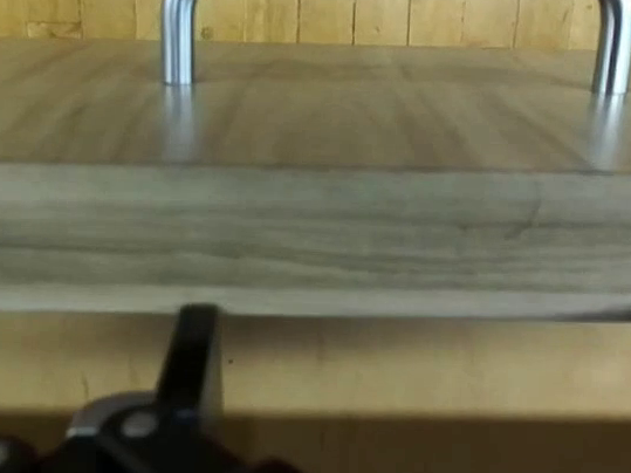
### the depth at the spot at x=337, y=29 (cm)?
Depth: 88 cm.

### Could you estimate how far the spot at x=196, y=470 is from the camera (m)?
Estimated at 0.10 m.

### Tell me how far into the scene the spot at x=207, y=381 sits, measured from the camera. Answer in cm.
Roughly 13 cm.

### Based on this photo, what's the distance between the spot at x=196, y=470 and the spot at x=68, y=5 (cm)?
They're about 84 cm apart.

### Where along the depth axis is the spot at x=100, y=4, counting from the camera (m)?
About 0.87 m.

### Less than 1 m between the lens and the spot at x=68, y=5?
yes

